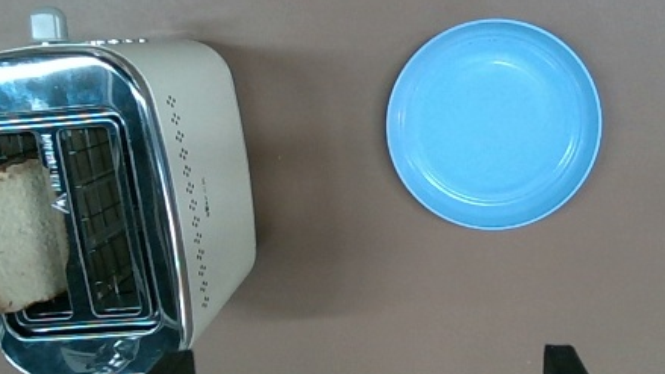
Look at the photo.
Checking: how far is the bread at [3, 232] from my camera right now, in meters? 0.390
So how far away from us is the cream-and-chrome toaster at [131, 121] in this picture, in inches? 15.5
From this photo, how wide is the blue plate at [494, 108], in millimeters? 198
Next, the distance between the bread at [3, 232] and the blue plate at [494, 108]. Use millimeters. 399
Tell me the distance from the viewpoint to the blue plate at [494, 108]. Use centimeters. 55.4
